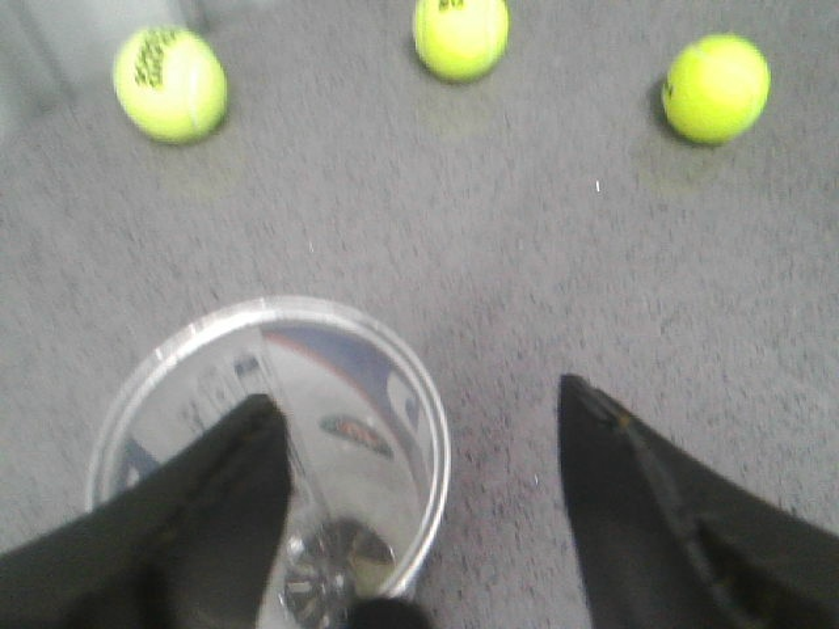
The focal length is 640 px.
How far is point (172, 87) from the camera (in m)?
0.393
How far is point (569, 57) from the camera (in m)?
0.495
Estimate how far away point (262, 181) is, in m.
0.431
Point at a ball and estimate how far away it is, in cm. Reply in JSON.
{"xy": [171, 84], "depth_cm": 39.2}
